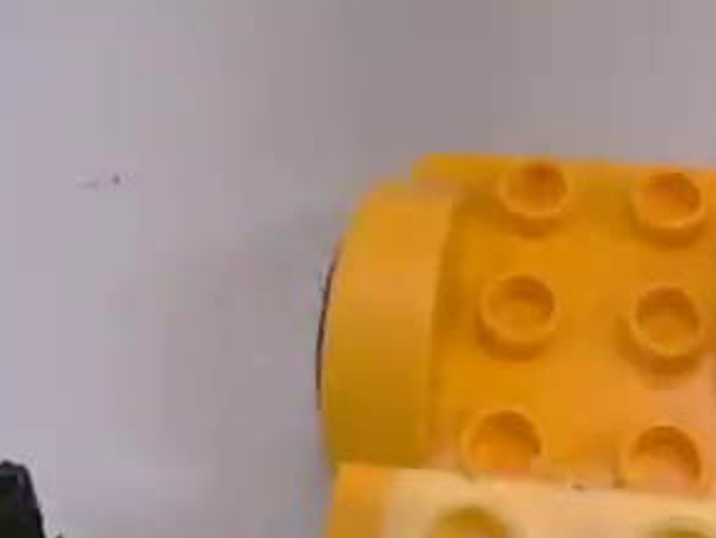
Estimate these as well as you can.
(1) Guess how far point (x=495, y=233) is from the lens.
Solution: 113 millimeters
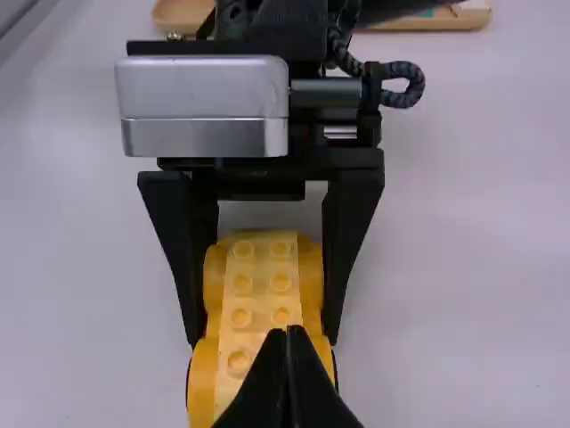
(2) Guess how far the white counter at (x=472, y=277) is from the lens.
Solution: 192 millimeters
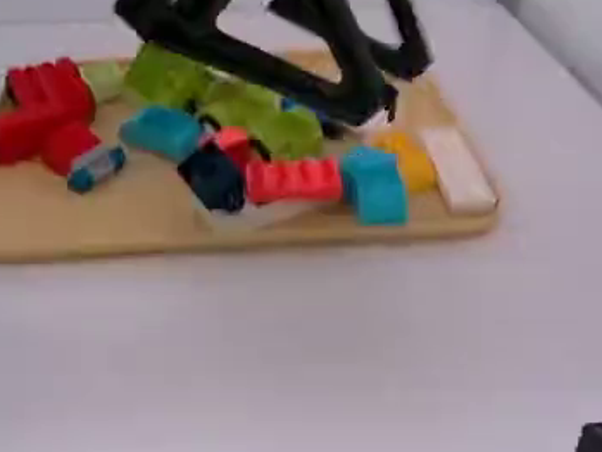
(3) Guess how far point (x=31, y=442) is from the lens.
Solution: 328 millimeters
